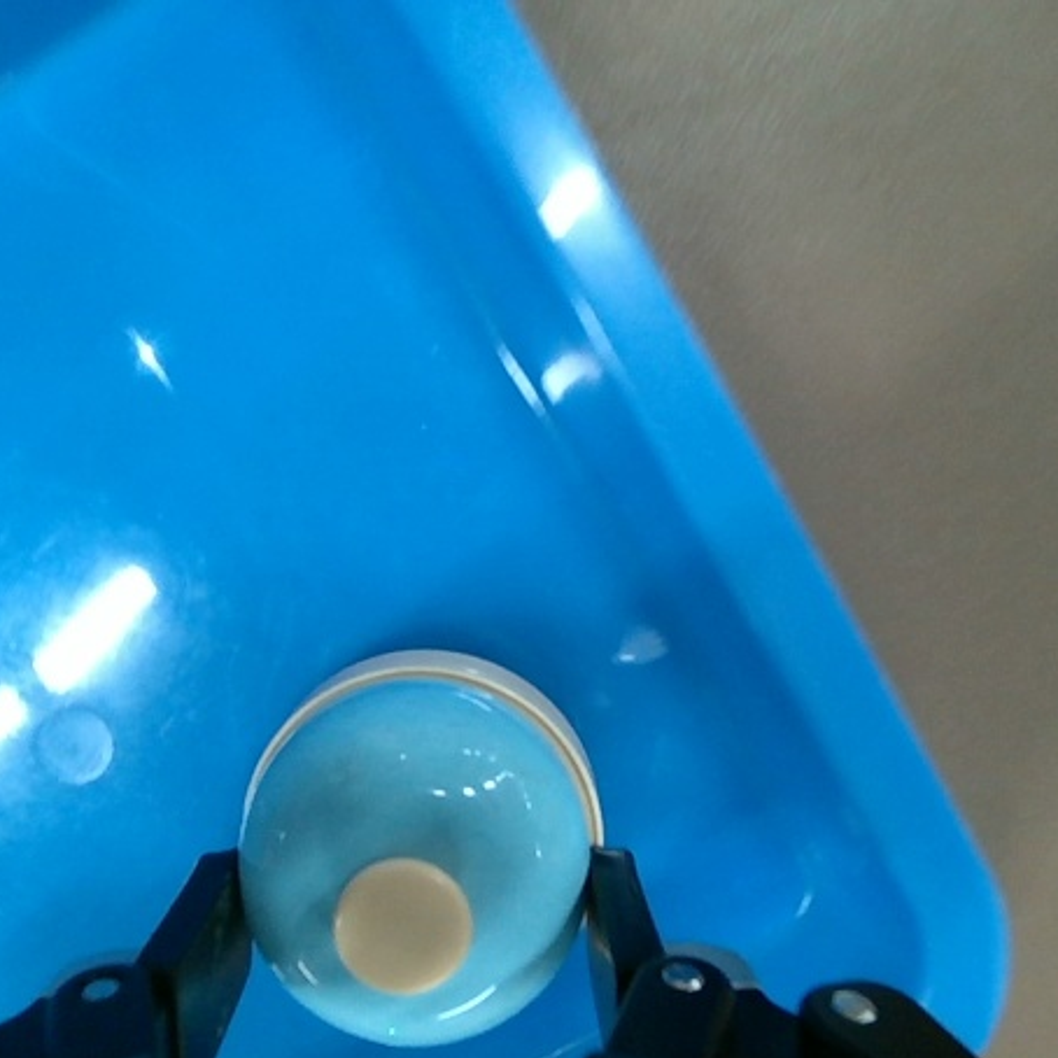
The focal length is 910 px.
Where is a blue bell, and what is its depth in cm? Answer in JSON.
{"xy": [420, 875], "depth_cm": 12.3}
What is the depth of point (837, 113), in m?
0.165
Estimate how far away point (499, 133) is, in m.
0.136
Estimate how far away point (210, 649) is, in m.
0.179
